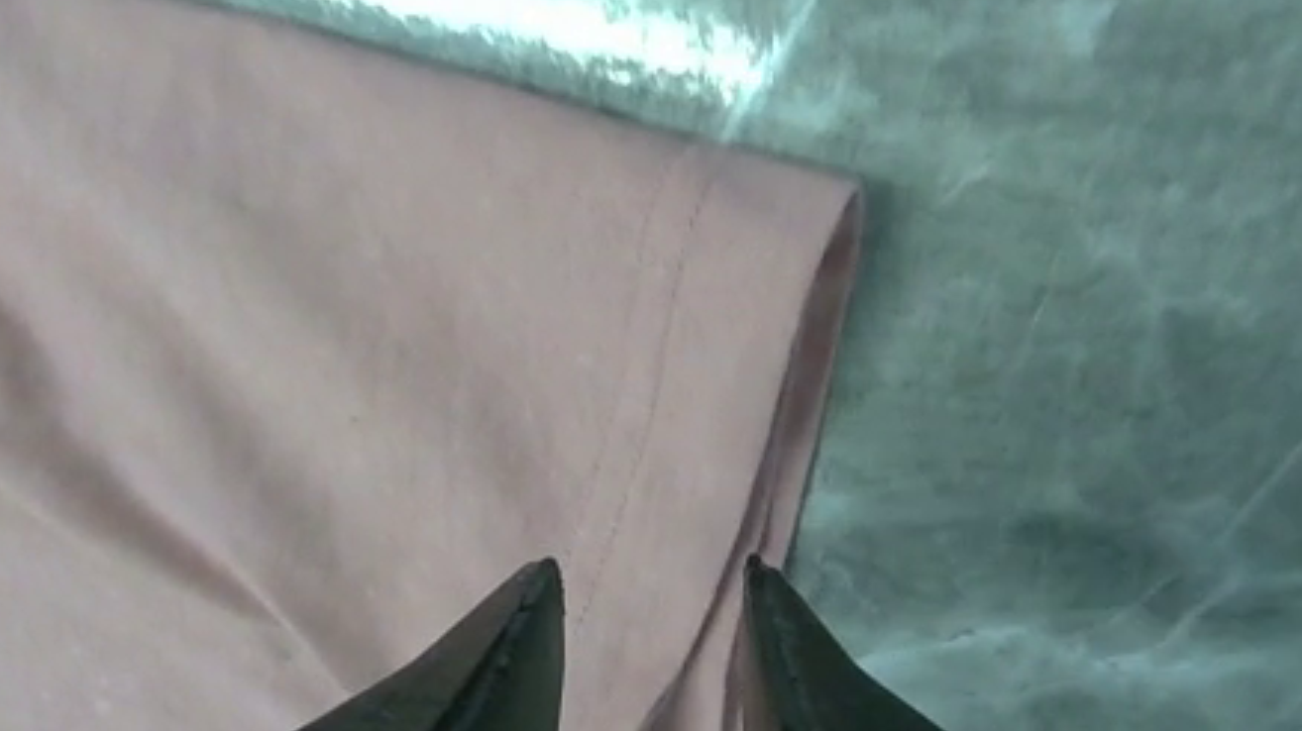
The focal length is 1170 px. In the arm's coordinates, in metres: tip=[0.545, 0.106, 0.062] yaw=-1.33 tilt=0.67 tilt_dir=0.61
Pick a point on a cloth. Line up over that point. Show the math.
Cloth: pixel (173, 346)
Going straight down, the gripper lands at: (733, 492)
Offset right in the picture ≈ -0.103 m
Offset up in the picture ≈ 0.019 m
Picture right, in the arm's axes = (cos(yaw), sin(yaw)) = (cos(-1.33), sin(-1.33)) = (0.238, -0.971)
Picture up, in the arm's axes = (-sin(yaw), cos(yaw)) = (0.971, 0.238)
Move = offset right · picture right + offset up · picture up = -0.103 · (0.238, -0.971) + 0.019 · (0.971, 0.238) = (-0.006, 0.105) m
Goal = tip + move = (0.545, 0.106) + (-0.006, 0.105) = (0.539, 0.211) m
Distance to move = √((-0.006)² + 0.105²) = 0.105 m
Lined up already (within 0.02 m)? 0.105 ≥ 0.02, so no
